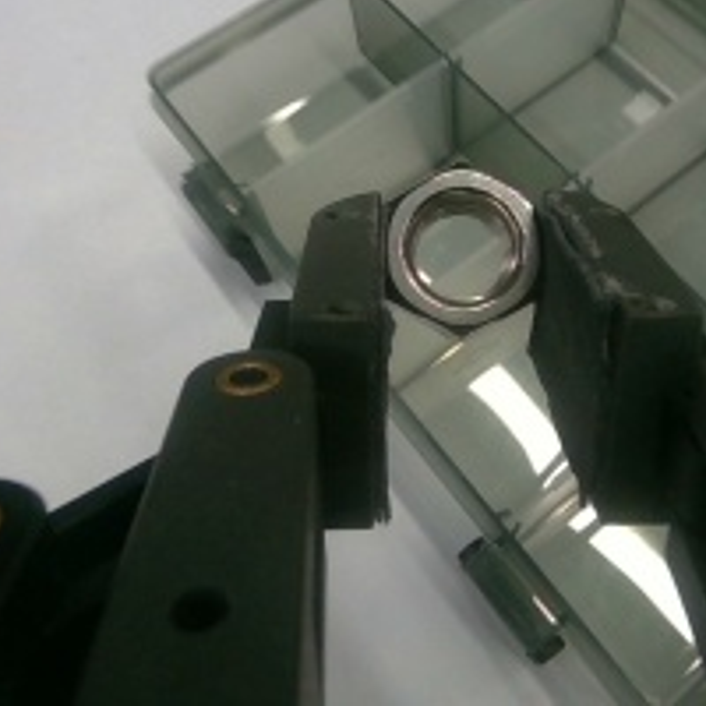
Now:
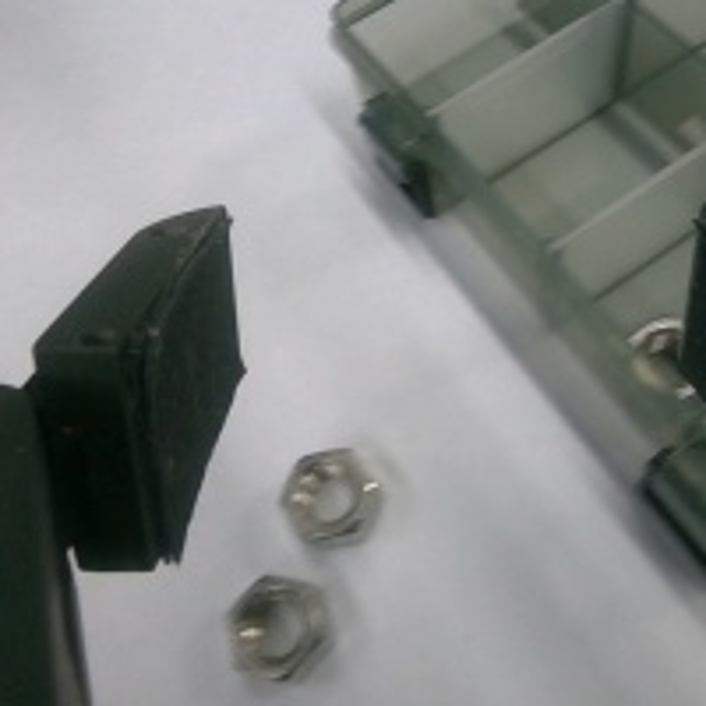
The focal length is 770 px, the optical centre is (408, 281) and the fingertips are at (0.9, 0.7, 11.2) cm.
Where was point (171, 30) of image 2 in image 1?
[4, 73]
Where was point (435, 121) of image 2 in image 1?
[250, 199]
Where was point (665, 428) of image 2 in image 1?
[481, 518]
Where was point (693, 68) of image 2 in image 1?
[514, 132]
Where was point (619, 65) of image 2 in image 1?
[453, 122]
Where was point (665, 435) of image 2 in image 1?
[482, 524]
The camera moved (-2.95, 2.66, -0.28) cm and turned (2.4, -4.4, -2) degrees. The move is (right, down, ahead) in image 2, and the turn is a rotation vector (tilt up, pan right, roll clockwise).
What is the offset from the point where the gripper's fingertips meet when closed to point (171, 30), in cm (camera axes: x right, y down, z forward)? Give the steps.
Same point in image 1: (4, 73)
Lens distortion: small
Corrected for the turn = (4, 73) rotated by (-2.4, 4.4, 2) degrees = (87, 102)
Parallax in x = 87 - 171 = -84 px
Pixels from centre = 87 - 408 = -321 px
Depth = (focal length * move right - pixels from centre * move ahead) / parallax = (770 * (-2.95) - (-321) * (-0.28)) / (-84) = (-2271.5 - 89.88) / (-84) = -2361.38 / (-84) = 28.1 cm
Right of the camera = (x - centre x) * depth / focal length = (171 - 408) * 28.1 / 770 = -8.6 cm
Down from the camera = (y - centre y) * depth / focal length = (30 - 281) * 28.1 / 770 = -9.2 cm
From the fingertips = (right, down, depth) - fingertips = (-8.6, -9.2, 28.1) - (0.9, 0.7, 11.2) = (-9.5, -9.9, 16.9) cm
Between the fingers? no
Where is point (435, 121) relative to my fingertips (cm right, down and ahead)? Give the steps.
Same point in image 1: (250, 199)
Lens distortion: small
Corrected for the turn = (250, 199) rotated by (-2.4, 4.4, 2) degrees = (314, 228)
Parallax in x = 314 - 435 = -121 px
Pixels from centre = 314 - 408 = -94 px
Depth = (focal length * move right - pixels from centre * move ahead) / parallax = (770 * (-2.95) - (-94) * (-0.28)) / (-121) = (-2271.5 - 26.32) / (-121) = -2297.82 / (-121) = 19.0 cm
Right of the camera = (x - centre x) * depth / focal length = (435 - 408) * 19.0 / 770 = 0.7 cm
Down from the camera = (y - centre y) * depth / focal length = (121 - 281) * 19.0 / 770 = -3.9 cm
From the fingertips = (right, down, depth) - fingertips = (0.7, -3.9, 19.0) - (0.9, 0.7, 11.2) = (-0.2, -4.6, 7.8) cm
Between the fingers? no
